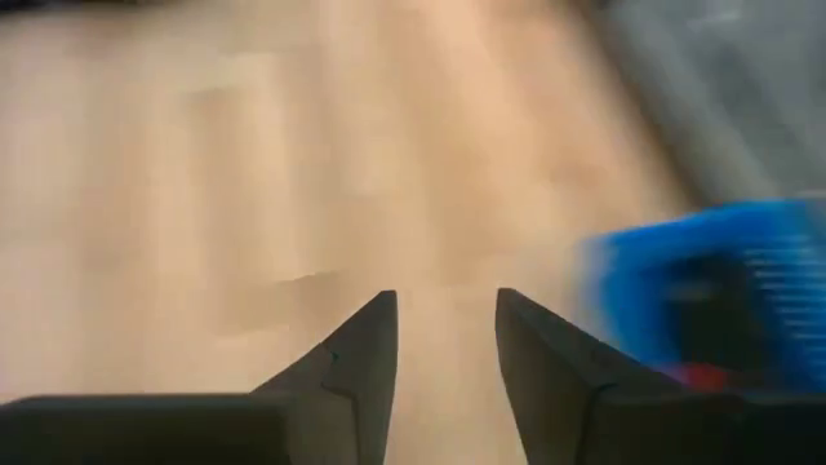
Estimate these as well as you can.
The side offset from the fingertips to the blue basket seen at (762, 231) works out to 186 millimetres to the right.
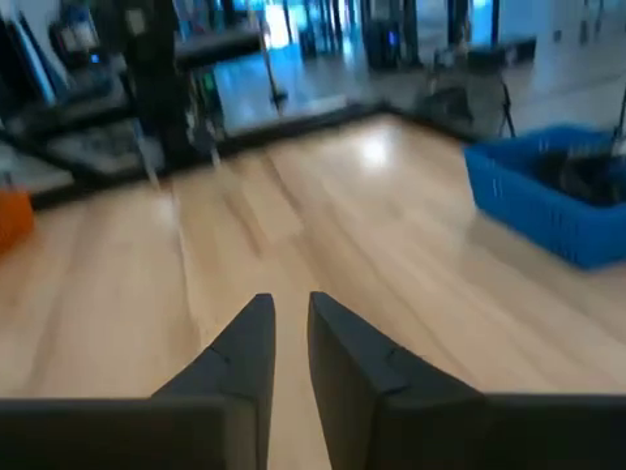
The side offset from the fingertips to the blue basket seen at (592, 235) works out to 220 millimetres to the right.
